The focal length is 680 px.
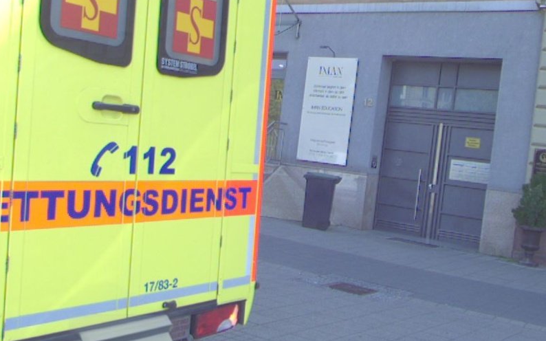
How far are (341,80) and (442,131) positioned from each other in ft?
7.85

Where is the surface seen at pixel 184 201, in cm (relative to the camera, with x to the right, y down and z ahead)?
(-46, 16, 358)

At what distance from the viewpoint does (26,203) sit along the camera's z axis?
2.84m

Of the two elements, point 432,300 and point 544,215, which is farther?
point 544,215

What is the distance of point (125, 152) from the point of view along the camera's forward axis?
10.6 ft

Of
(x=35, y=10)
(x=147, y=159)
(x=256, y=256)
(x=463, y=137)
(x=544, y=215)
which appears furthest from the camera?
(x=463, y=137)

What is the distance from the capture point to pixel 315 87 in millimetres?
14862

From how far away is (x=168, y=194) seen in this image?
355 cm

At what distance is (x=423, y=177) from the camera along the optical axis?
14.0m

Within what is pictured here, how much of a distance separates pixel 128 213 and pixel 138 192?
12 centimetres

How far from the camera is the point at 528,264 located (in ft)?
38.0

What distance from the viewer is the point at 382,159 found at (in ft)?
47.3

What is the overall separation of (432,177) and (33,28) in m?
11.8

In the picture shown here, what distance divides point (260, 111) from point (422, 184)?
34.5 feet

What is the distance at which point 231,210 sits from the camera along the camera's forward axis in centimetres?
394

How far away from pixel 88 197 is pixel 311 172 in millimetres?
10152

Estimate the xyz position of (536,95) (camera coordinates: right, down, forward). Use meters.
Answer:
(4.82, -1.32, 12.21)

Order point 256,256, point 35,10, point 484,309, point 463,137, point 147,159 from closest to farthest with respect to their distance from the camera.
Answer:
point 35,10 → point 147,159 → point 256,256 → point 484,309 → point 463,137

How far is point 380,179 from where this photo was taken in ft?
47.8

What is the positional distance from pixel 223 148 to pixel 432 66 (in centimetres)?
1103

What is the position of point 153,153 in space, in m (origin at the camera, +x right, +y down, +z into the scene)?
(-0.59, -0.08, 3.41)

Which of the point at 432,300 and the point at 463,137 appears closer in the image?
the point at 432,300
